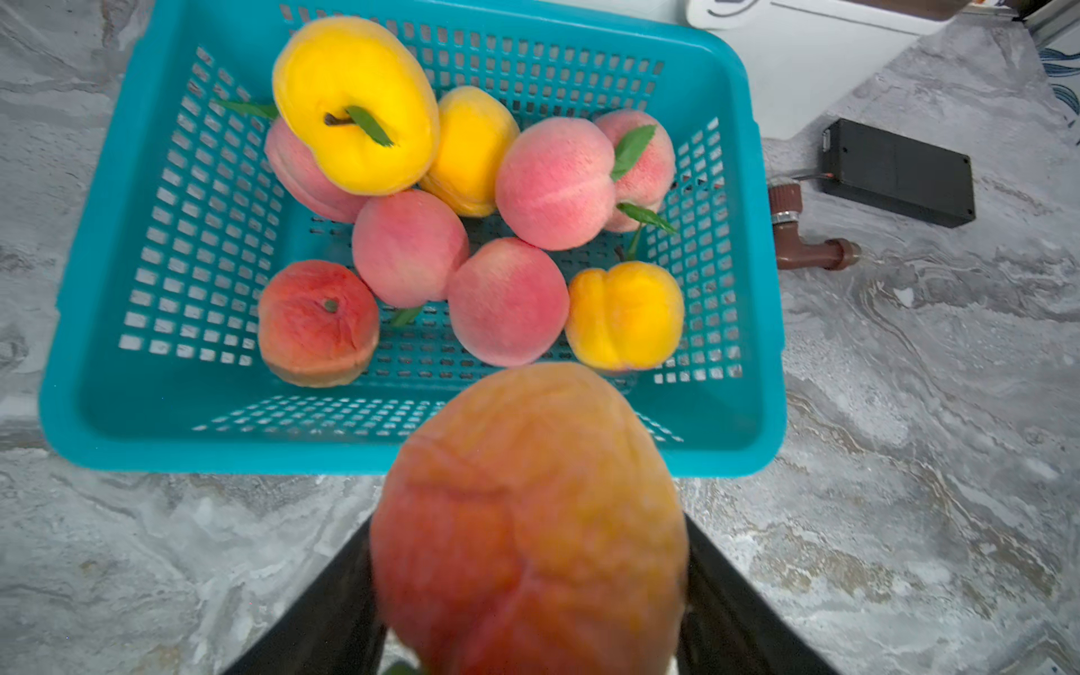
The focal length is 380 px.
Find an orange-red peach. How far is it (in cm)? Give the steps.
Location: (508, 293)
Edges: (465, 347), (551, 260)
Apparent size = sqrt((551 - 465)^2 + (347 - 260)^2) = 122 px
Real size ≈ 7.3 cm
Distance = focal length * real size / apparent size = 380 * 7.3 / 122 = 22.7 cm
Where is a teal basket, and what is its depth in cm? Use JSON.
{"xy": [163, 395], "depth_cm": 19.5}
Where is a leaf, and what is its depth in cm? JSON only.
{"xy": [631, 146], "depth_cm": 23.8}
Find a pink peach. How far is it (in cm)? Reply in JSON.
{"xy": [290, 158], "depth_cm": 23.5}
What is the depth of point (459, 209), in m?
0.272
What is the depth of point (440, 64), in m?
0.262
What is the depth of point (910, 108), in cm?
41.0
